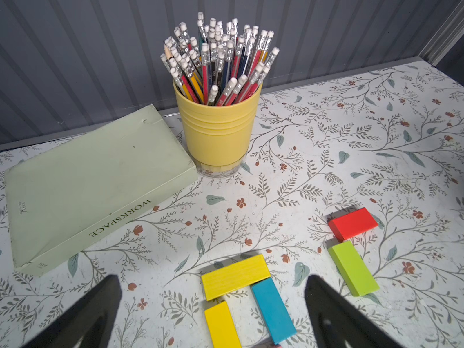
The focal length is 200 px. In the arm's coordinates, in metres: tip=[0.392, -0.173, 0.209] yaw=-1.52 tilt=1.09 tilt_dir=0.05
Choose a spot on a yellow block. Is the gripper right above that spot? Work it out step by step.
Yellow block: at (243, 273)
Going straight down, the gripper lands at: (213, 305)
Gap right in the picture ≈ 0.041 m
Gap up in the picture ≈ 0.034 m
Picture right, in the arm's axes = (cos(yaw), sin(yaw)) = (cos(-1.52), sin(-1.52)) = (0.051, -0.999)
Picture up, in the arm's axes = (-sin(yaw), cos(yaw)) = (0.999, 0.051)
Move = gap right × picture right + gap up × picture up = 0.041 × (0.051, -0.999) + 0.034 × (0.999, 0.051) = (0.036, -0.039) m
Target = tip + move = (0.392, -0.173) + (0.036, -0.039) = (0.428, -0.212) m
Distance to move = √(0.036² + (-0.039)²) = 0.053 m
Lined up (within 0.02 m)? 0.053 ≥ 0.02, so no
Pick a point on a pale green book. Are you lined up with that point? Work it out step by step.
Pale green book: at (81, 189)
Going straight down, the gripper lands at: (213, 305)
Gap right in the picture ≈ -0.205 m
Gap up in the picture ≈ 0.145 m
Picture right, in the arm's axes = (cos(yaw), sin(yaw)) = (cos(-1.52), sin(-1.52)) = (0.051, -0.999)
Picture up, in the arm's axes = (-sin(yaw), cos(yaw)) = (0.999, 0.051)
Move = gap right × picture right + gap up × picture up = -0.205 × (0.051, -0.999) + 0.145 × (0.999, 0.051) = (0.134, 0.212) m
Target = tip + move = (0.392, -0.173) + (0.134, 0.212) = (0.526, 0.039) m
Distance to move = √(0.134² + 0.212²) = 0.251 m
Lined up (within 0.02 m)? 0.251 ≥ 0.02, so no
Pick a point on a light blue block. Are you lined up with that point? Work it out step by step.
Light blue block: at (282, 329)
Going straight down, the gripper lands at: (213, 305)
Gap right in the picture ≈ 0.081 m
Gap up in the picture ≈ -0.023 m
Picture right, in the arm's axes = (cos(yaw), sin(yaw)) = (cos(-1.52), sin(-1.52)) = (0.051, -0.999)
Picture up, in the arm's axes = (-sin(yaw), cos(yaw)) = (0.999, 0.051)
Move = gap right × picture right + gap up × picture up = 0.081 × (0.051, -0.999) + (-0.023) × (0.999, 0.051) = (-0.019, -0.082) m
Target = tip + move = (0.392, -0.173) + (-0.019, -0.082) = (0.373, -0.255) m
Distance to move = √((-0.019)² + (-0.082)²) = 0.084 m
Lined up (within 0.02 m)? 0.084 ≥ 0.02, so no
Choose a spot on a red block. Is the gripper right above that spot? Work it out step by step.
Red block: at (353, 224)
Going straight down, the gripper lands at: (213, 305)
Gap right in the picture ≈ 0.210 m
Gap up in the picture ≈ 0.093 m
Picture right, in the arm's axes = (cos(yaw), sin(yaw)) = (cos(-1.52), sin(-1.52)) = (0.051, -0.999)
Picture up, in the arm's axes = (-sin(yaw), cos(yaw)) = (0.999, 0.051)
Move = gap right × picture right + gap up × picture up = 0.210 × (0.051, -0.999) + 0.093 × (0.999, 0.051) = (0.104, -0.205) m
Target = tip + move = (0.392, -0.173) + (0.104, -0.205) = (0.496, -0.378) m
Distance to move = √(0.104² + (-0.205)²) = 0.230 m
Lined up (within 0.02 m)? 0.230 ≥ 0.02, so no
